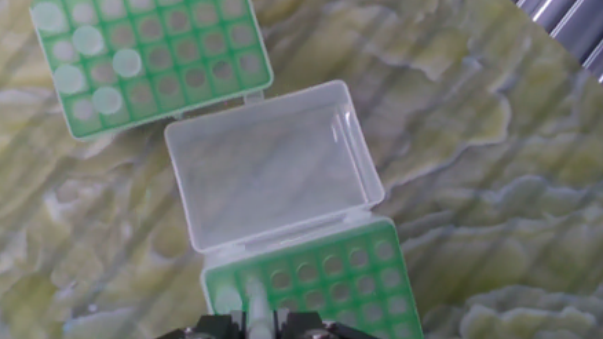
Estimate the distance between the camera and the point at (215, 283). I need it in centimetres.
Approximately 37.8 centimetres.
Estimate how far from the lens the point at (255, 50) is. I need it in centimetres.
The depth is 36.6 centimetres.
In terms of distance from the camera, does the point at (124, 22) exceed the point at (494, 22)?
No.
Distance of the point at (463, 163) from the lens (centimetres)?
53.4 centimetres from the camera.
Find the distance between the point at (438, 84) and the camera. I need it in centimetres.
It's 52.5 centimetres away.
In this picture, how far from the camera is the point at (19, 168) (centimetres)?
47.9 centimetres or so.
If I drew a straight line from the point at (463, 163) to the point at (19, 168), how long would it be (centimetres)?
Close to 36.1 centimetres.
